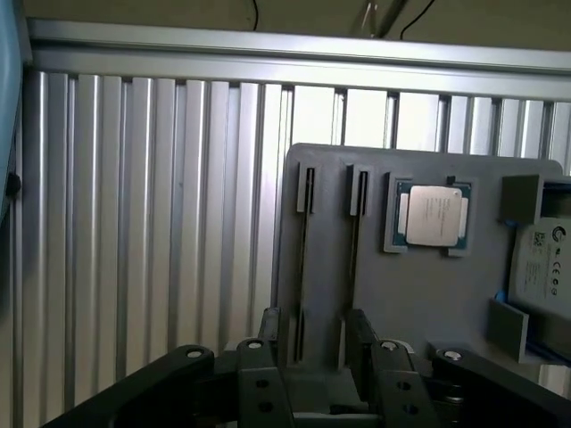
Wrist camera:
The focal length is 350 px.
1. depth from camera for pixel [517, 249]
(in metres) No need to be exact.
0.25 metres
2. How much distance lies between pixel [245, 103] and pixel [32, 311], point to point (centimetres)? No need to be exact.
23 centimetres
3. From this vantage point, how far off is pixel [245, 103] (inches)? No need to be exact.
10 inches
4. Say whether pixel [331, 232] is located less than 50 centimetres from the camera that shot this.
yes
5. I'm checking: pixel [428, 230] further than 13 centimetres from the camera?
yes
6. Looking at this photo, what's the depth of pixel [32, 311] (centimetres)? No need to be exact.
27 centimetres
